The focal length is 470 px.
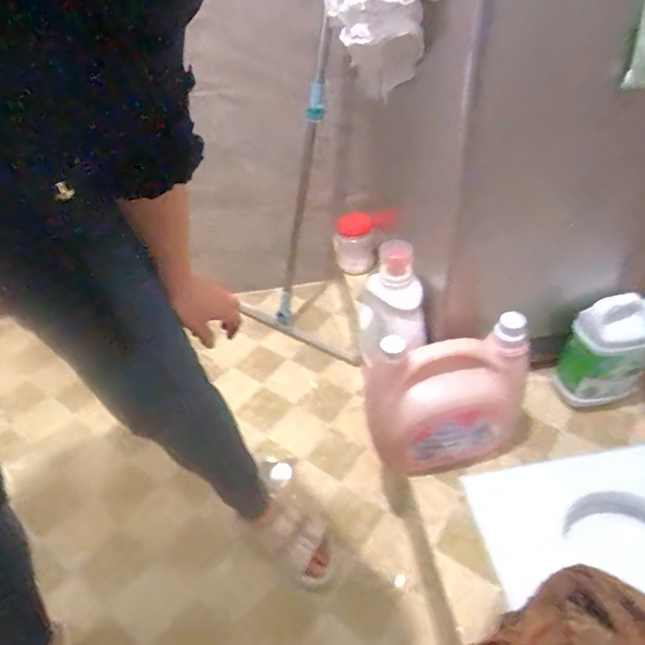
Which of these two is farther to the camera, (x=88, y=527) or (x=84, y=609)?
(x=88, y=527)

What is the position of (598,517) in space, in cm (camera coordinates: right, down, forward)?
(45.2, 31.9, 74.8)

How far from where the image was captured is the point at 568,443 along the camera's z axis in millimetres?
815

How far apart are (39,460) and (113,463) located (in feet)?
0.521

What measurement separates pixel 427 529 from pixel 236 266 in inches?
32.29

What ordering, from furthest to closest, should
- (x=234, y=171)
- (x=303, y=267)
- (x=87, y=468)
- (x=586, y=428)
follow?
1. (x=303, y=267)
2. (x=234, y=171)
3. (x=87, y=468)
4. (x=586, y=428)

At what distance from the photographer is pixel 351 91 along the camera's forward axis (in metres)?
1.081

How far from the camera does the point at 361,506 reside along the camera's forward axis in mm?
951

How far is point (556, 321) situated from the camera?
33.47 inches

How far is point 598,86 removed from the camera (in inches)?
24.75

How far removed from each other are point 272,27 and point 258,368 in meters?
0.794

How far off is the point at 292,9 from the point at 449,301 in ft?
2.291

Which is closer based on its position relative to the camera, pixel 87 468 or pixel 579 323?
pixel 579 323

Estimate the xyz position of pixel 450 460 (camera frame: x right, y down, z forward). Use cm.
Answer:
(21.1, 22.6, 76.3)

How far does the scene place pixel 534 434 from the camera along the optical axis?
83.7cm

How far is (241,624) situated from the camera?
2.713ft

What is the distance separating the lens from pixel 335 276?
1347mm

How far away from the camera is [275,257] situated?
1.236m

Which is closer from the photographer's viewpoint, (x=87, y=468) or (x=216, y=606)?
(x=216, y=606)

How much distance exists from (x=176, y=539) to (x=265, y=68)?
3.338 ft

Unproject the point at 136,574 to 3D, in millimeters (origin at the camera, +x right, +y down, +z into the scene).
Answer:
(-346, 470, 892)

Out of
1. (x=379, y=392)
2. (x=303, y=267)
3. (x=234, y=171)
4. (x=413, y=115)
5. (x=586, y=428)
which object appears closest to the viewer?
(x=379, y=392)

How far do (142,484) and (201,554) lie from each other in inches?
8.60
